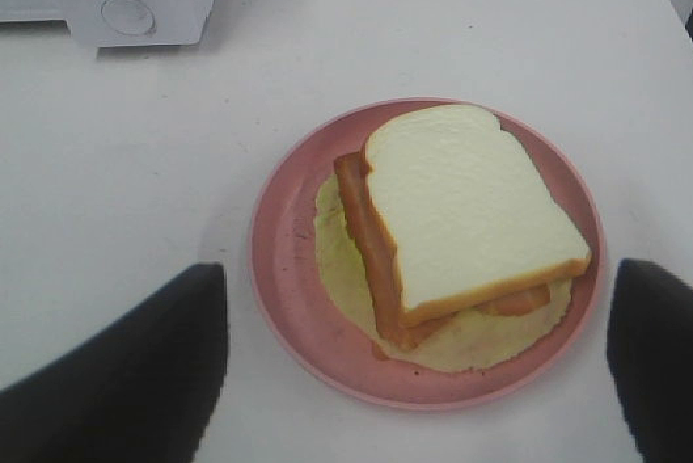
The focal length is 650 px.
Question: How far ahead, along the approach direction, is the sandwich near [460, 222] from the gripper fingers?
A. 335 millimetres B. 224 millimetres
Answer: B

Question: For alignment with the sandwich near [460, 222], is a rightward move of the end effector required?
A. Yes B. No
Answer: A

